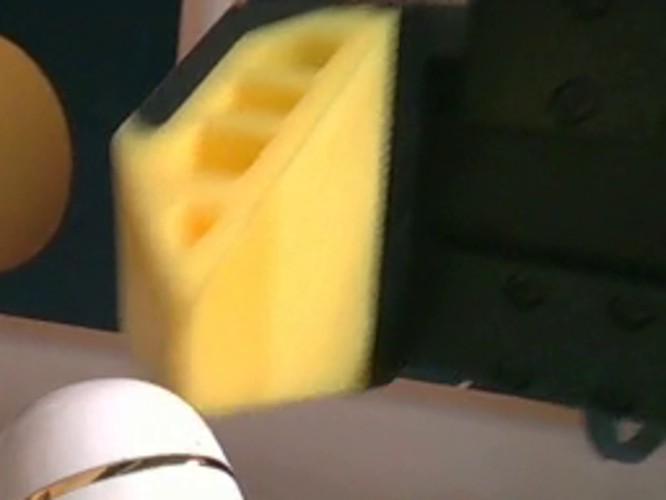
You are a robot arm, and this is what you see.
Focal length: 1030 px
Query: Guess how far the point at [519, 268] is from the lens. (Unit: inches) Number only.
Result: 6.7
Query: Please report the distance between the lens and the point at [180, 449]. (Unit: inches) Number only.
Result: 3.2
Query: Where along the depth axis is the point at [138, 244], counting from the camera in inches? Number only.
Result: 4.7
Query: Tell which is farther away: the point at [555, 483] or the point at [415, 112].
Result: point at [555, 483]
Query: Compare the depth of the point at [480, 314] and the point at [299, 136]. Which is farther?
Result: point at [480, 314]
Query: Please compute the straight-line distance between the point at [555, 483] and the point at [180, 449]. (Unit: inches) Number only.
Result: 27.7
